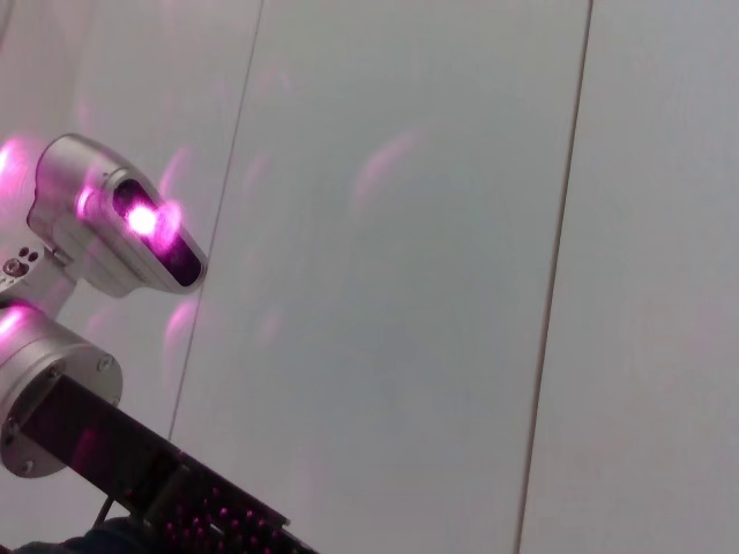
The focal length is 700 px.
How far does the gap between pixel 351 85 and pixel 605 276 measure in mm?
274

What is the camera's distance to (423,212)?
524 millimetres

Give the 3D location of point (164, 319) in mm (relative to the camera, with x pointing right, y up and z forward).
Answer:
(-202, -38, 668)

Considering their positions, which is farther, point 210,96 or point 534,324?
point 210,96

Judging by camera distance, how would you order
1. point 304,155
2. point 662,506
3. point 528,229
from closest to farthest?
point 662,506
point 528,229
point 304,155

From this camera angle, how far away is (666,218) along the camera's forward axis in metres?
0.429

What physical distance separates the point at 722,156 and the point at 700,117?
0.096 feet

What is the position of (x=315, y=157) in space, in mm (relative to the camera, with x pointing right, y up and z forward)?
(-52, 104, 596)

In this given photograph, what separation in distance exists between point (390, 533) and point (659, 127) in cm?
32.2

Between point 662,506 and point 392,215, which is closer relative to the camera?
point 662,506

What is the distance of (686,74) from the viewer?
1.443ft

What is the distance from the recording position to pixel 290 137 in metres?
0.619

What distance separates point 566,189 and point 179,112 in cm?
43.0

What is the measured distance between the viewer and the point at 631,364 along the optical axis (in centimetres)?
42.1

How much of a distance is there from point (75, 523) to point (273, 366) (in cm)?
28.2

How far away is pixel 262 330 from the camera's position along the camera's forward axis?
589 millimetres

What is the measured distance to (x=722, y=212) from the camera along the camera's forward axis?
16.25 inches

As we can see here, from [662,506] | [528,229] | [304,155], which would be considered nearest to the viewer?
[662,506]

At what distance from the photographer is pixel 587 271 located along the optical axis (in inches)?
17.67

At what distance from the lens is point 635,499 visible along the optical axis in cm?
40.1

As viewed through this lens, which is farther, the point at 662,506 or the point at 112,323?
the point at 112,323

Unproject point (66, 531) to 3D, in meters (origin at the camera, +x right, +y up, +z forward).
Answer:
(-0.301, -0.245, 0.684)

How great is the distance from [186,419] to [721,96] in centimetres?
48.3
